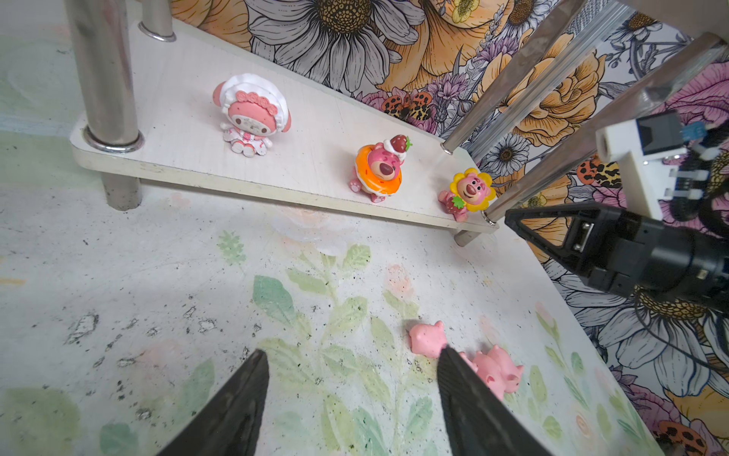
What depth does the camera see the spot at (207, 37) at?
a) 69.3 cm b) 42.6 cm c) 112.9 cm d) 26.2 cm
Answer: b
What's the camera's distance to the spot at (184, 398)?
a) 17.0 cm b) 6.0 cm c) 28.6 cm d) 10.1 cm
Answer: a
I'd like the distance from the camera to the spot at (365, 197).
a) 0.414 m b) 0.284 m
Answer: b
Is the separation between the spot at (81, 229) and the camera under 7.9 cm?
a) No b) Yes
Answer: a
